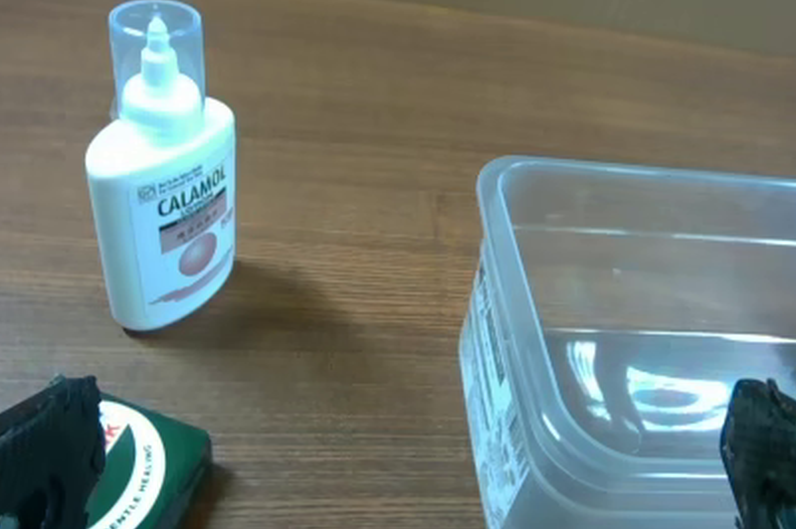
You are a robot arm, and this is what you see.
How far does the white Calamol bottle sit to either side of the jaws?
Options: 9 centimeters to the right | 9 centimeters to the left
9 centimeters to the left
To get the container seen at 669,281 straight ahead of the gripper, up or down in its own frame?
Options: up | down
down
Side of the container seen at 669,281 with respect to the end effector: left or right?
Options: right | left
right
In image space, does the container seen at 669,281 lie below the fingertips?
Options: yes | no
no
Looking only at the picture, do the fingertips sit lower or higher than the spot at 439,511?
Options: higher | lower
higher
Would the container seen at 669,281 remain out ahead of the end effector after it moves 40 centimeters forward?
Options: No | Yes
No
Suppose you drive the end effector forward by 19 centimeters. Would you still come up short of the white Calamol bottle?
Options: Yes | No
No
